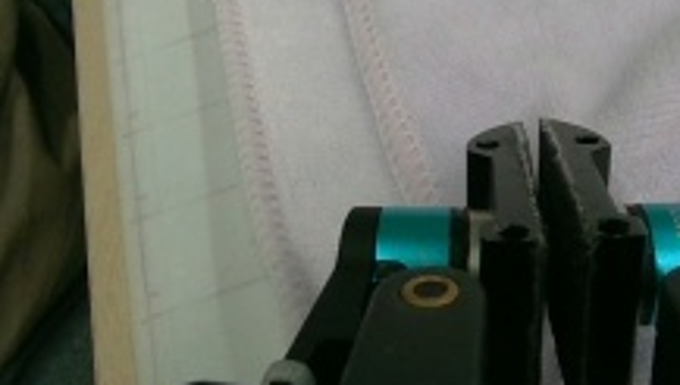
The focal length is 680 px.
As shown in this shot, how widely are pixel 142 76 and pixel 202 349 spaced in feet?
0.197

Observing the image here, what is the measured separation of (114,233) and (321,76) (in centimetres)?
5.0

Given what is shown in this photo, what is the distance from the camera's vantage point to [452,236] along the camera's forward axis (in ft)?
0.280

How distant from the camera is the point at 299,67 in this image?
146 millimetres

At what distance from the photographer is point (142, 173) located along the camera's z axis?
13.8cm

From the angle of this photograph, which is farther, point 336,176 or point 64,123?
point 64,123

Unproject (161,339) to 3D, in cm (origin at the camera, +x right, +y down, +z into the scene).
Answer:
(-2.9, 2.5, 12.4)

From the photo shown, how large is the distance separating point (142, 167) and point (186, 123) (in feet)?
0.038

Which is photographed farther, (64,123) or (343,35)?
(64,123)

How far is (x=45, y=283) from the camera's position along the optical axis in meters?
0.247

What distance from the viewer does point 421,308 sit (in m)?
0.068

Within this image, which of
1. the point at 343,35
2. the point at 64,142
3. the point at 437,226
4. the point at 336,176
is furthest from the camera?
the point at 64,142

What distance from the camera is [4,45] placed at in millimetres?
267

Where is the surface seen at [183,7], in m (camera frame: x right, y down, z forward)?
(-0.033, -0.040, 0.154)

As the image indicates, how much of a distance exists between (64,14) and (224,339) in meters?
0.242

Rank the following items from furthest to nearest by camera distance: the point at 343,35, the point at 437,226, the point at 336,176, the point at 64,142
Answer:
1. the point at 64,142
2. the point at 343,35
3. the point at 336,176
4. the point at 437,226

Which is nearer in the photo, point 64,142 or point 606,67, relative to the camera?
point 606,67

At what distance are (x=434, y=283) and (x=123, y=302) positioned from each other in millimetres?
75

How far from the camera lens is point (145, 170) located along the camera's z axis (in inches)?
5.42

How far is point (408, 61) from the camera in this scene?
0.138m

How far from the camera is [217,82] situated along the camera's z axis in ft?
0.468

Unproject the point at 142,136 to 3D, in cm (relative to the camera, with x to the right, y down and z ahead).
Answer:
(-3.8, -1.1, 14.2)

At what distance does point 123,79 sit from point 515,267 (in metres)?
0.101
